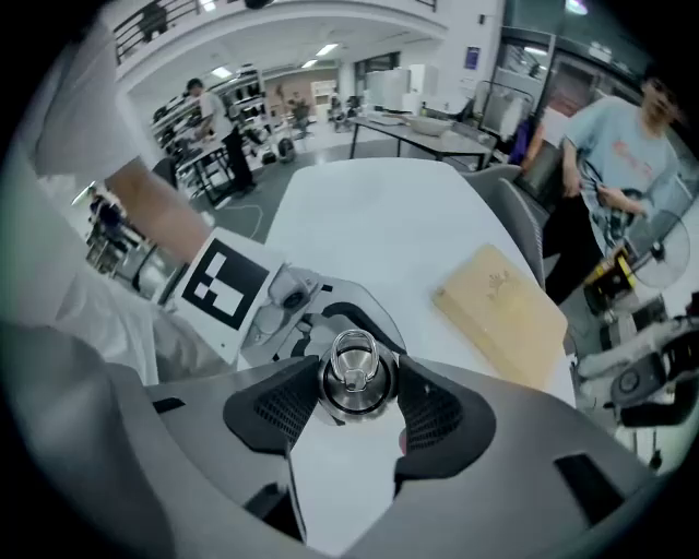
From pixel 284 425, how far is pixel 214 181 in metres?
3.196

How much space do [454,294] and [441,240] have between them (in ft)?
0.472

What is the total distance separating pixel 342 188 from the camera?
419 mm

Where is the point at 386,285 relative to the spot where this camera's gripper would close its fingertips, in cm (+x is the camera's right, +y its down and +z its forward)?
(5.4, -4.0, 15.7)

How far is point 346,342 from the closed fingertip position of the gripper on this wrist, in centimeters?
0.9

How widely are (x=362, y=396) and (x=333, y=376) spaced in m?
0.024

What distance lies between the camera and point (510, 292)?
0.198 metres

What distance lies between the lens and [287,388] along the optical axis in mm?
75

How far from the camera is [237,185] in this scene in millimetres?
1720

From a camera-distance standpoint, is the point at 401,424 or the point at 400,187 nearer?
the point at 401,424

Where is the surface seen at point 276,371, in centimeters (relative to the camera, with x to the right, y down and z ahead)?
(-4.5, 5.3, 8.0)

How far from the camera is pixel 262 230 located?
129.4cm

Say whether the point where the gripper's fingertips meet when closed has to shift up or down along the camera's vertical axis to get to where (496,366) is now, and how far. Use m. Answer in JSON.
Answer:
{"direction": "down", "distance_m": 0.074}

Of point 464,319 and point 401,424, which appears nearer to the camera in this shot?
point 401,424

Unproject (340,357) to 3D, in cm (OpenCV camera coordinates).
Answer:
(-1.1, 5.2, 10.1)

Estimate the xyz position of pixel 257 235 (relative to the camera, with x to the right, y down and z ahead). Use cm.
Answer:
(-85.7, -36.6, 127.0)

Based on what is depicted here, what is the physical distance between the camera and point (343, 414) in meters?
0.095

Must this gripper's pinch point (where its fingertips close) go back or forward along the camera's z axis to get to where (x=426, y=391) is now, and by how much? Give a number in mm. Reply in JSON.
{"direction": "back", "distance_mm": 31}

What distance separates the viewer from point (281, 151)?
194.6 centimetres

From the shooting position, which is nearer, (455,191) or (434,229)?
(434,229)

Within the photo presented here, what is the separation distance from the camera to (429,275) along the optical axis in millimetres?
268

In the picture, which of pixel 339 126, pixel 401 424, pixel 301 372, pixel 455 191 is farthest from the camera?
pixel 339 126

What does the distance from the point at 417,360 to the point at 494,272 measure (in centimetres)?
22.6

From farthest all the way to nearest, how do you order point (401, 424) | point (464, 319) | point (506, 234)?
point (506, 234), point (464, 319), point (401, 424)

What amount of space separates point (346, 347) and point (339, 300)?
0.045 meters

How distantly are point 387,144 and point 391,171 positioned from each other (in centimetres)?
260.7

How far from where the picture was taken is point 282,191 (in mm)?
1615
